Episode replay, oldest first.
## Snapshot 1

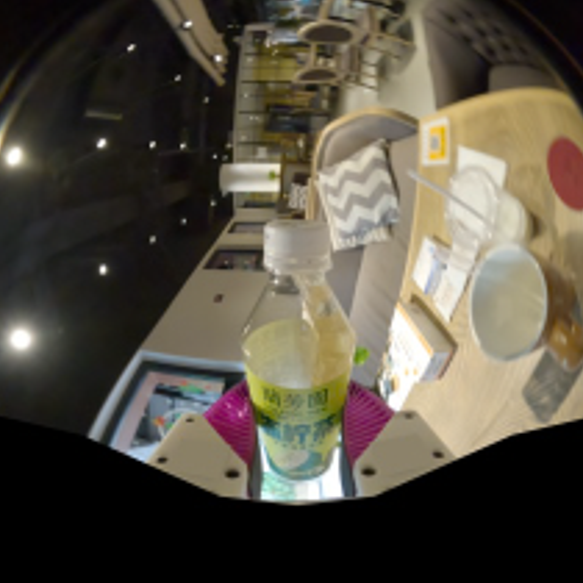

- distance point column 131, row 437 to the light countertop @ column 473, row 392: 2.12 m.
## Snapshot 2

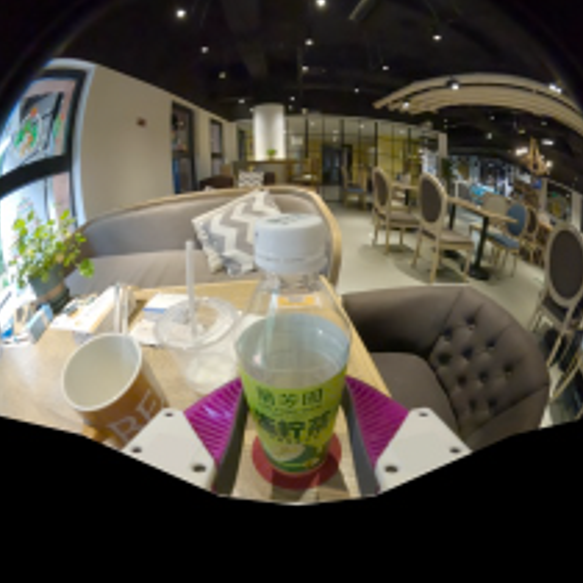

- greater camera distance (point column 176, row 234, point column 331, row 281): Point column 176, row 234.
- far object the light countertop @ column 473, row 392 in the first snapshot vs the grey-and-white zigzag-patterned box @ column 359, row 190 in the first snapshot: The grey-and-white zigzag-patterned box.
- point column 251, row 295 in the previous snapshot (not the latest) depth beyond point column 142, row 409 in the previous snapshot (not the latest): 1.59 m.
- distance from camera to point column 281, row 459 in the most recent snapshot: 0.16 m.
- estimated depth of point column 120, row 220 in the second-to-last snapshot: 2.27 m.
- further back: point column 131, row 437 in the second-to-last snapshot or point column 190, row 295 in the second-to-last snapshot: Point column 190, row 295 in the second-to-last snapshot.
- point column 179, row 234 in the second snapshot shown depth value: 1.34 m.
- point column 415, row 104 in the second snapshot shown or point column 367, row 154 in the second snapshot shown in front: Point column 415, row 104 in the second snapshot shown.
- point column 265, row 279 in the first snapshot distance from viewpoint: 3.58 m.
